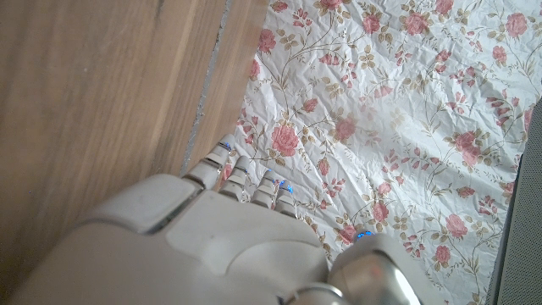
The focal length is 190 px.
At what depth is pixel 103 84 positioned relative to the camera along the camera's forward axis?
0.118 m

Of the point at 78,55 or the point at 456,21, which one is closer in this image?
the point at 78,55

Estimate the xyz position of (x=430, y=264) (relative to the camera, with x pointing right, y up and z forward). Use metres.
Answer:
(0.449, -0.279, 0.544)

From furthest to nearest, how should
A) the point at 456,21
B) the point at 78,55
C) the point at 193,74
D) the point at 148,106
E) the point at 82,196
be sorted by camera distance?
the point at 456,21 → the point at 193,74 → the point at 148,106 → the point at 82,196 → the point at 78,55

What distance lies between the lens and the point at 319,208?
533mm

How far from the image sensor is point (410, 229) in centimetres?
53.8

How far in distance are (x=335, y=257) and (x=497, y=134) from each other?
563 millimetres

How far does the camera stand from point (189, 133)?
252 millimetres

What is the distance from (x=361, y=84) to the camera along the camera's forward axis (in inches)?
21.13

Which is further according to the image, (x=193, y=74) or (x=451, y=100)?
(x=451, y=100)

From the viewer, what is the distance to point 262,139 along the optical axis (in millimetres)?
533

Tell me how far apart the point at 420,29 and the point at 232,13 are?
0.537 m

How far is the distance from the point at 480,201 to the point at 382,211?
29.8cm

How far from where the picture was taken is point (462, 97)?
0.537m

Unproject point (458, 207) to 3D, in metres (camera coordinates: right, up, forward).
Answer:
(0.540, -0.132, 0.555)

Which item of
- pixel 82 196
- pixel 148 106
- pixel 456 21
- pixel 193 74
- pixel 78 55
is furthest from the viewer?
pixel 456 21

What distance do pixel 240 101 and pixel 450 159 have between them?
61.6cm

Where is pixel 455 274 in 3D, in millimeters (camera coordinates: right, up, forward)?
(524, -307, 549)

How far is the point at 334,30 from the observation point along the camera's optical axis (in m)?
0.530

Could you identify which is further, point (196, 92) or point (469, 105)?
point (469, 105)

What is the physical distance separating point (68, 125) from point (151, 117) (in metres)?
0.068

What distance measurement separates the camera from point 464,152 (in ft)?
1.818

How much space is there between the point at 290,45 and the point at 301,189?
1.237ft
